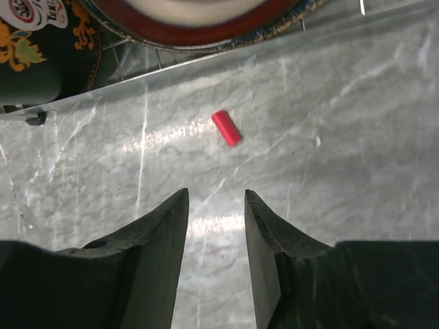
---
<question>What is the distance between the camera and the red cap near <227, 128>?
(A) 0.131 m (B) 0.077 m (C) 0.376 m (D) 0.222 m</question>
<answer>(D)</answer>
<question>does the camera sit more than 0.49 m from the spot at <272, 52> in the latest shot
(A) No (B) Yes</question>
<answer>(A)</answer>
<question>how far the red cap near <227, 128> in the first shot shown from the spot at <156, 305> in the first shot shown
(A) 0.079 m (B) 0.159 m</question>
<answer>(B)</answer>
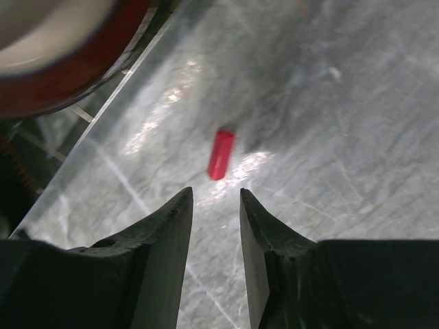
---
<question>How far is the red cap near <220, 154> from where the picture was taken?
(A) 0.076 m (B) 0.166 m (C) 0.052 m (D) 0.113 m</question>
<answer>(B)</answer>
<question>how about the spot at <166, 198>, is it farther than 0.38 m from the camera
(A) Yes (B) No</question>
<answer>(B)</answer>
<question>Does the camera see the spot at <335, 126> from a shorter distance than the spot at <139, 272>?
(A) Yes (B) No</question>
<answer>(B)</answer>
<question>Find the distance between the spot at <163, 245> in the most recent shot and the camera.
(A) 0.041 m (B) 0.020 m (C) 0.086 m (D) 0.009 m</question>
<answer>(C)</answer>
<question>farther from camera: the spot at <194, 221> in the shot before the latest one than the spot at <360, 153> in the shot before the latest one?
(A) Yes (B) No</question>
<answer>(A)</answer>
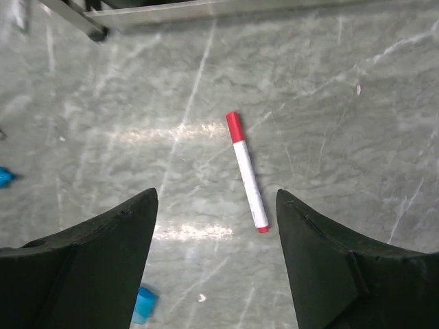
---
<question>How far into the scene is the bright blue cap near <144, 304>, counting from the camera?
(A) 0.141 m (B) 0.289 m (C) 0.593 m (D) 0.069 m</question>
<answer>(B)</answer>
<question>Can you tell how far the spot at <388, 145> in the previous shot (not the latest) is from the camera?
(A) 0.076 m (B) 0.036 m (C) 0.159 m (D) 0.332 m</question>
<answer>(C)</answer>
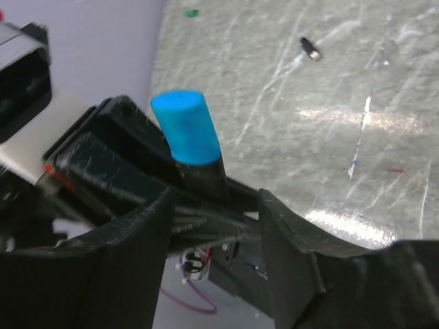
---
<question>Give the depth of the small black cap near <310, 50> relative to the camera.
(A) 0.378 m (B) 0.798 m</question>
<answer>(A)</answer>
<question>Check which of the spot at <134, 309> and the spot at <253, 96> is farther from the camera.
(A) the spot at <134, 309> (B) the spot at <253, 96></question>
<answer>(B)</answer>
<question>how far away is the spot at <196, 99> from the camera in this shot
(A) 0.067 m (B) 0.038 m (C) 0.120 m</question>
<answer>(C)</answer>
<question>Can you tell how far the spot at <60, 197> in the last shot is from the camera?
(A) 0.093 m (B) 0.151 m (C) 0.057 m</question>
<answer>(B)</answer>
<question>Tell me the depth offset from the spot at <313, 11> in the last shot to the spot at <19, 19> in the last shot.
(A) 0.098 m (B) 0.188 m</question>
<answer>(A)</answer>
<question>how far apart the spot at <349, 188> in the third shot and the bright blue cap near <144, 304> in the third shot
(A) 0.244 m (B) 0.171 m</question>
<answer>(A)</answer>
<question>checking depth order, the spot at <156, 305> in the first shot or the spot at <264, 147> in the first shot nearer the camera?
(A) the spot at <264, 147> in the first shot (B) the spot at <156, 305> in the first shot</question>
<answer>(B)</answer>
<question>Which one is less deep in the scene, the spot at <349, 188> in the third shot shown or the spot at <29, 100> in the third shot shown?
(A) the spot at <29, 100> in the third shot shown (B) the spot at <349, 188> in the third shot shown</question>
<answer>(B)</answer>
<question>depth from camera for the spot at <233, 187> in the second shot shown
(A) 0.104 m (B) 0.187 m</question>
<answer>(B)</answer>
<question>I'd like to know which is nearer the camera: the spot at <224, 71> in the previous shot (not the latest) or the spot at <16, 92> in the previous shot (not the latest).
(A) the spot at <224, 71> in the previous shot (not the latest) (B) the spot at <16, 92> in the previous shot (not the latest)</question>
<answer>(A)</answer>
